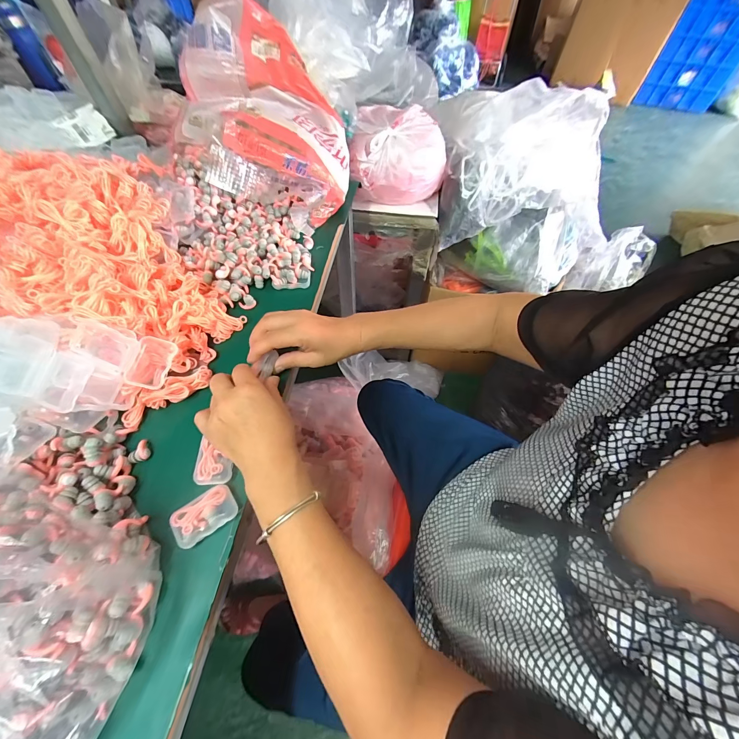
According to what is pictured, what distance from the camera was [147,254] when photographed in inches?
16.97

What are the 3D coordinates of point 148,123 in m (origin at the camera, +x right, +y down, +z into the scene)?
(-0.442, -0.492, 0.622)

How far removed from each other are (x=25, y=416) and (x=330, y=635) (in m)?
0.338

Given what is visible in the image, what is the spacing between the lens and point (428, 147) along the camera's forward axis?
62.9 cm

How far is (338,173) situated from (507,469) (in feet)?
1.739

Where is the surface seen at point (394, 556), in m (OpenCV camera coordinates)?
(0.041, 0.308, 0.513)

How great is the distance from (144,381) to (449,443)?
417 millimetres

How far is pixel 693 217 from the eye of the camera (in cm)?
156.9

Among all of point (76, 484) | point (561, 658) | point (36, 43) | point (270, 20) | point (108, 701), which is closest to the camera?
point (561, 658)

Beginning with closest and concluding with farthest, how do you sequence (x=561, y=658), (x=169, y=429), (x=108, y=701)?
(x=561, y=658)
(x=108, y=701)
(x=169, y=429)

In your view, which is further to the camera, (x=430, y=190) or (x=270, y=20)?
(x=430, y=190)

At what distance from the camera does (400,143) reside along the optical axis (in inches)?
24.38

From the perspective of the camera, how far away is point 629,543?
17.1 centimetres

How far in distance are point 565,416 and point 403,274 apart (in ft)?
3.998

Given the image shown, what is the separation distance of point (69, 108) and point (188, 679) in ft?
3.015

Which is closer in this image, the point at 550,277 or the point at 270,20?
the point at 270,20

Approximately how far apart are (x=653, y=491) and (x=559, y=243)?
838 mm

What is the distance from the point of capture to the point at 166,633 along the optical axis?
25.8 cm

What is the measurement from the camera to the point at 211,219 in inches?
18.87

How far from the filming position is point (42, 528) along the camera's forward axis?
254mm

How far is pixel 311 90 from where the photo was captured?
51.6 centimetres

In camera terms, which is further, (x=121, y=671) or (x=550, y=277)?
(x=550, y=277)

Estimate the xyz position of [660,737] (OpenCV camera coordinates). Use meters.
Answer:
(0.117, 0.148, 0.125)
